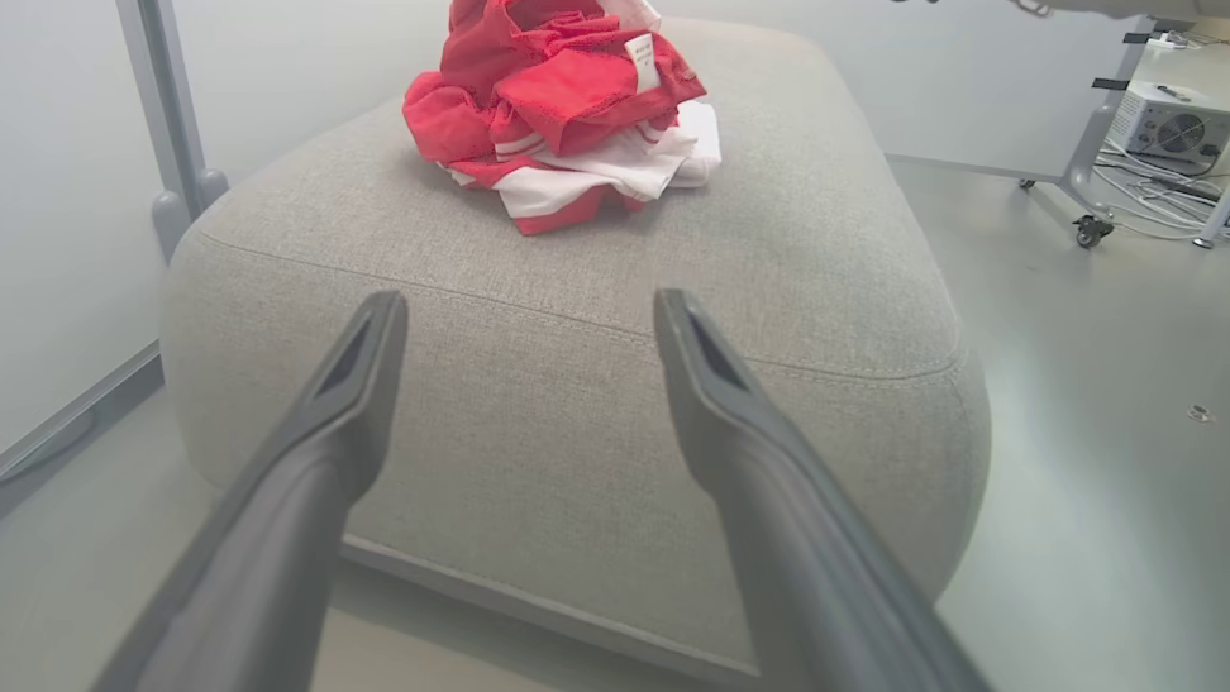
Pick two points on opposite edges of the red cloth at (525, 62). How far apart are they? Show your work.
True span ≈ 15.4 cm
Endpoints: (409, 126), (610, 16)
Span in the image = sqrt((610 - 409)^2 + (126 - 16)^2) = 229 px
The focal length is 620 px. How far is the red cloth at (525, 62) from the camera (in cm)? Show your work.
Depth = focal length * true span / span in the image = 620 * 15.4 / 229 = 41.7 cm
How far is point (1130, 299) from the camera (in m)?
1.062
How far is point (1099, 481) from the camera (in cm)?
69.4
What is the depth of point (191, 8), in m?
0.698
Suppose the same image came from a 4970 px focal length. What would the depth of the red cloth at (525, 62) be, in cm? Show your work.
Depth = focal length * true span / span in the image = 4970 * 15.4 / 229 = 334.2 cm
